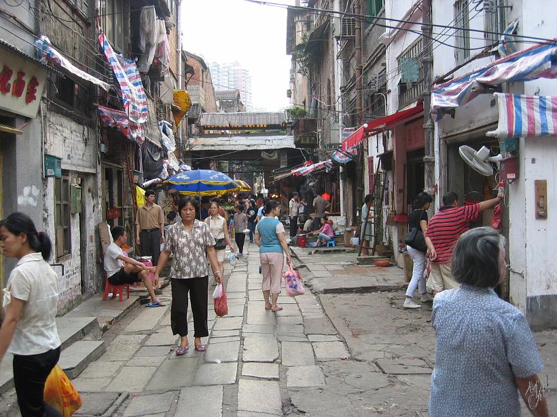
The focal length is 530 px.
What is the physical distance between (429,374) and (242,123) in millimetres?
36193

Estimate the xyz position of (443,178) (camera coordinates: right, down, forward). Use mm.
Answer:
(2867, -520, 9227)

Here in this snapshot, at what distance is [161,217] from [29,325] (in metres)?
8.66

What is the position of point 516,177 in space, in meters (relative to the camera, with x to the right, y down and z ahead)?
(2.99, -0.38, 6.66)

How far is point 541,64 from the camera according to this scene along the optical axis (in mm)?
5656

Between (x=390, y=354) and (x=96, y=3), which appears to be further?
(x=96, y=3)

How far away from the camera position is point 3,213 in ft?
21.8

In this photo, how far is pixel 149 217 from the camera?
11.8 meters

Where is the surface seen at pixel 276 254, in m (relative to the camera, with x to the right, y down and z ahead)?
(-0.04, 0.70, 8.05)

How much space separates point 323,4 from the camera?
25.0 metres

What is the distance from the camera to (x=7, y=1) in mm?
6512

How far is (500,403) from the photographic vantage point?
7.58 ft

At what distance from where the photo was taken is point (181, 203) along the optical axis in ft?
20.8

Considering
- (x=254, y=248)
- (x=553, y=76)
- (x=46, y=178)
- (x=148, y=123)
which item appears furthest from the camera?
(x=254, y=248)

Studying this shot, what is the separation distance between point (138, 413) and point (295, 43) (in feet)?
110

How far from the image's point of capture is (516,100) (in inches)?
245

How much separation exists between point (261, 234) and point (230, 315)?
1321 millimetres

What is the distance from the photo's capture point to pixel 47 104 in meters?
7.83

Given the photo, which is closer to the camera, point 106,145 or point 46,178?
point 46,178

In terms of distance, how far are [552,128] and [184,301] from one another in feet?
15.5

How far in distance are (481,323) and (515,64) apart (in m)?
4.68

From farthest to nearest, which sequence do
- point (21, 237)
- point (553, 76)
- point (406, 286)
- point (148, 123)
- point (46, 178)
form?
point (148, 123)
point (406, 286)
point (46, 178)
point (553, 76)
point (21, 237)

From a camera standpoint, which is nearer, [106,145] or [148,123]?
[106,145]
